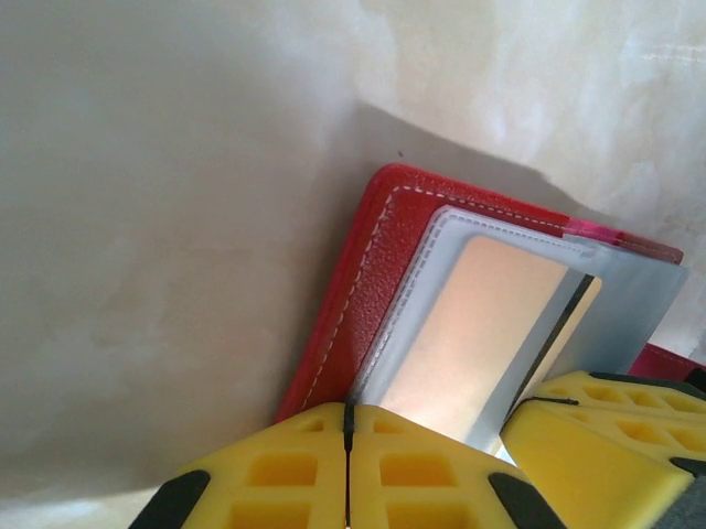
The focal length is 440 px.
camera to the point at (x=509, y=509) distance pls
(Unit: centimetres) Approx. 5.5 centimetres.
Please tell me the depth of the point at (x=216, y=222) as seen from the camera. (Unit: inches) Approx. 2.6 inches.
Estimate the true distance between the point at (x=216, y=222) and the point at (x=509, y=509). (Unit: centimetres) Approx. 5.6 centimetres.
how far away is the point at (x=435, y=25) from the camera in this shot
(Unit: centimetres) Approx. 7.1 centimetres.
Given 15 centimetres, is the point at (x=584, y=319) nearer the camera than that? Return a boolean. True
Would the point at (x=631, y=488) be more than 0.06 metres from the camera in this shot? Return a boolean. True
